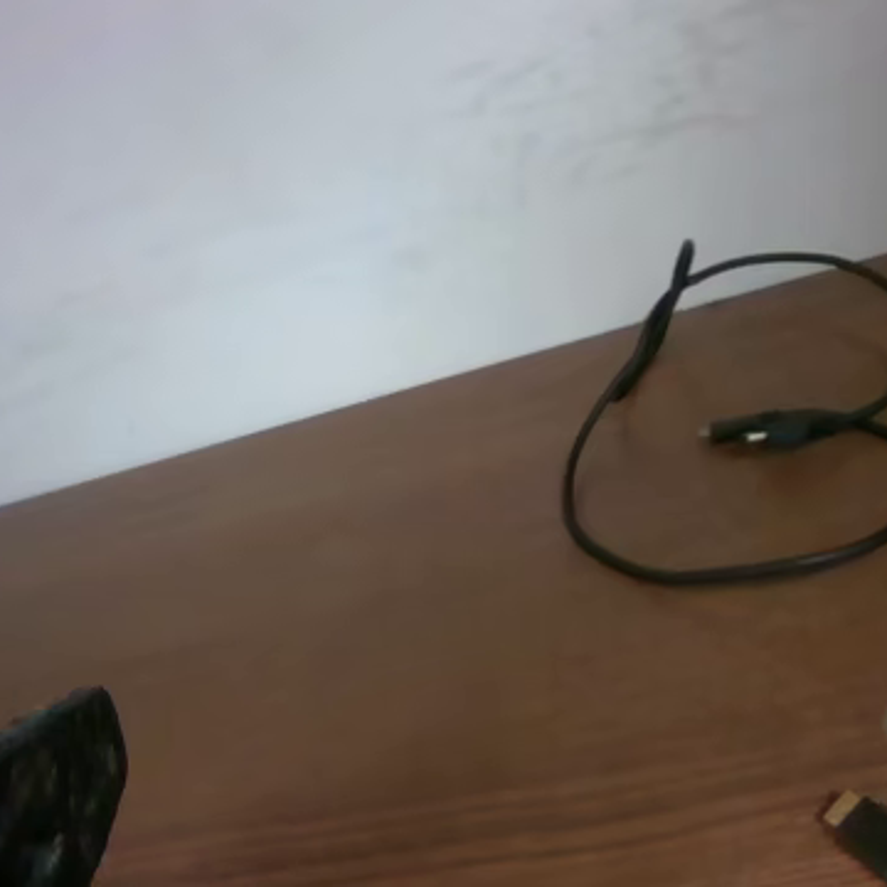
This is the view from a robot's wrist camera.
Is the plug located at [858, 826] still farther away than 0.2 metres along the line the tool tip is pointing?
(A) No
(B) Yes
(A) No
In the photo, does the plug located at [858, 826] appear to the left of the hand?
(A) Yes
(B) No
(B) No
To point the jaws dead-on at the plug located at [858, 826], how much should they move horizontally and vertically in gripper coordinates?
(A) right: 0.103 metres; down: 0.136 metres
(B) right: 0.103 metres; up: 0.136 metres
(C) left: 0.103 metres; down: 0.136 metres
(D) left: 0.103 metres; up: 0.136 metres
(A) right: 0.103 metres; down: 0.136 metres
